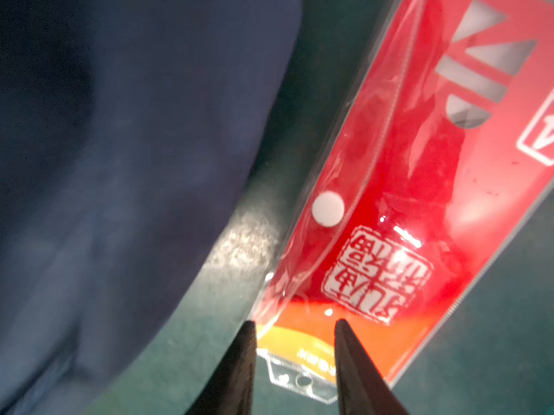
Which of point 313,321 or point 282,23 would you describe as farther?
point 313,321

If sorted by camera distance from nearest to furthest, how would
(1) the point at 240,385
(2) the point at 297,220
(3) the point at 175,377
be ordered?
(1) the point at 240,385
(2) the point at 297,220
(3) the point at 175,377

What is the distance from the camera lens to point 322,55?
0.283 feet

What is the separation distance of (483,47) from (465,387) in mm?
152

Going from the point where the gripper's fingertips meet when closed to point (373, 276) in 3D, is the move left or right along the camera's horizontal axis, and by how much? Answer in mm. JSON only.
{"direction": "right", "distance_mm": 38}

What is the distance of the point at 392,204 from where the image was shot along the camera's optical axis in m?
0.09

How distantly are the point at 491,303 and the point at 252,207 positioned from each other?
0.12m

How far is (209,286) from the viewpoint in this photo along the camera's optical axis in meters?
0.12

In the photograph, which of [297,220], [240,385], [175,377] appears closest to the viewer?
[240,385]

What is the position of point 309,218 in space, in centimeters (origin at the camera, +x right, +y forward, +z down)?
(1.4, 9.7, 0.4)

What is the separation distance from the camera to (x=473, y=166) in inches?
3.29

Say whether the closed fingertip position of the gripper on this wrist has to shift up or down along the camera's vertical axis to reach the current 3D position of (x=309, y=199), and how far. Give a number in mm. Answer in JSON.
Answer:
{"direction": "up", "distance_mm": 53}

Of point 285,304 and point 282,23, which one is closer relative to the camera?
point 282,23

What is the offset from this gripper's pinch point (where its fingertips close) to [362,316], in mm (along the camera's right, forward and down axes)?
(35, 9, -4)

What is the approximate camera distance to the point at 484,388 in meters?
0.12

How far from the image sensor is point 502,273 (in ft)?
0.33

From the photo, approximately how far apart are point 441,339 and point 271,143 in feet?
0.41

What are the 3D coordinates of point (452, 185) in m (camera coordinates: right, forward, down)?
(0.067, 0.087, -0.008)

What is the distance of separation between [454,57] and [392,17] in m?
0.02

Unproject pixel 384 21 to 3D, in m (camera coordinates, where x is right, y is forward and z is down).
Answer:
(0.037, 0.079, -0.060)

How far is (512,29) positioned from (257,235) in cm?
11.4

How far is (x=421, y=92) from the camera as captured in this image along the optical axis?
0.262ft

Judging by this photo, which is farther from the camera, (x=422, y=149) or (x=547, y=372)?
(x=547, y=372)

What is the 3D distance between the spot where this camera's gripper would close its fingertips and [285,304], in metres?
0.01

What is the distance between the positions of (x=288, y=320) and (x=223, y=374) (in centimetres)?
4.7

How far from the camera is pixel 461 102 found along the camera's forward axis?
79 mm

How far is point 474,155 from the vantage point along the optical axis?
0.08 m
